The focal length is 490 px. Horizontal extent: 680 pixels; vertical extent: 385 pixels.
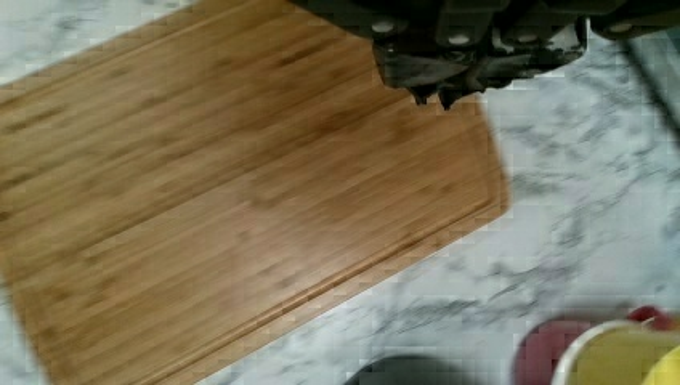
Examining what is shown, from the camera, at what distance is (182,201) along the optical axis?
416mm

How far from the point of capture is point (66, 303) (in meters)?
0.399

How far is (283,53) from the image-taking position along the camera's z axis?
0.444 meters

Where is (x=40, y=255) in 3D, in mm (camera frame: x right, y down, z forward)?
(-248, 55, 401)

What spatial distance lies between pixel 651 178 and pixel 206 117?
422 millimetres

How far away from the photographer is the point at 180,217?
0.414 m

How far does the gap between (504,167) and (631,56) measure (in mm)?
181

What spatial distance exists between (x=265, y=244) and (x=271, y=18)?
20.3 cm

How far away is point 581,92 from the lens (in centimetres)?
48.4

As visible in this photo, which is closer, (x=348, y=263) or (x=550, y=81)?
(x=348, y=263)

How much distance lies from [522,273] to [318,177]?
20.6cm

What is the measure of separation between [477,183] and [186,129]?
0.855 feet

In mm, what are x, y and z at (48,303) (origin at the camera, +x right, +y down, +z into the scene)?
(-239, 93, 397)

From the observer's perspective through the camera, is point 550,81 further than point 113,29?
Yes

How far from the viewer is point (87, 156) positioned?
0.416 metres

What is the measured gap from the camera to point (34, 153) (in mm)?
415

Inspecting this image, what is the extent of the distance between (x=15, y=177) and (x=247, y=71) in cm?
21.1

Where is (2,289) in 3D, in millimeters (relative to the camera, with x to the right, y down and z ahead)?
(-276, 82, 395)

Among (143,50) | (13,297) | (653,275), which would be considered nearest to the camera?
(13,297)

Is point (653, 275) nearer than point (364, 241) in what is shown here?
No

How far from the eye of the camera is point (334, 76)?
1.458 feet

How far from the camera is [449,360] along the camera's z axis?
439 mm

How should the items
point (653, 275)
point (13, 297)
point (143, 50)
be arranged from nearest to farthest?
point (13, 297) → point (143, 50) → point (653, 275)
